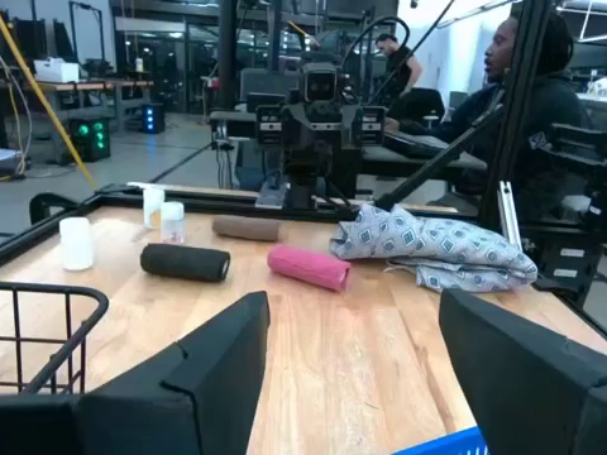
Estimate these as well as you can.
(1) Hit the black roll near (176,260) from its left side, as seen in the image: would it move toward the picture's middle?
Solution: Yes.
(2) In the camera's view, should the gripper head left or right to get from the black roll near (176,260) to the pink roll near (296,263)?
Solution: Right.
